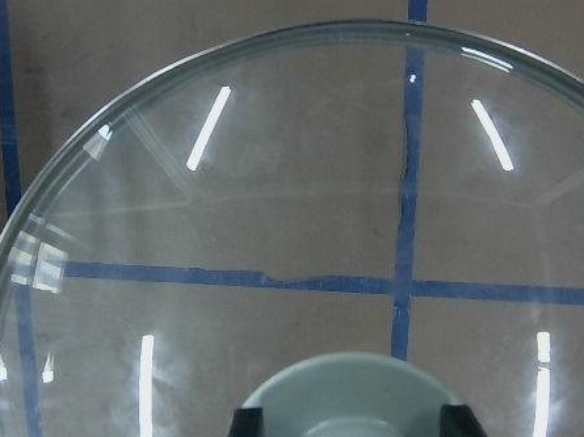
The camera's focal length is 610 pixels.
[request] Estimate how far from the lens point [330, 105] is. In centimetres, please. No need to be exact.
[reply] 32cm
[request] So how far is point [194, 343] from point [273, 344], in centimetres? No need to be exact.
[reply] 5cm
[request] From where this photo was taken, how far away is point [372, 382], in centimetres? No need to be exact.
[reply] 15cm
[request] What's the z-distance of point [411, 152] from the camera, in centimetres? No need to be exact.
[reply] 33cm
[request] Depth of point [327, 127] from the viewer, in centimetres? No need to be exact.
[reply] 33cm
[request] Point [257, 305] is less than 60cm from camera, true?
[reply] yes
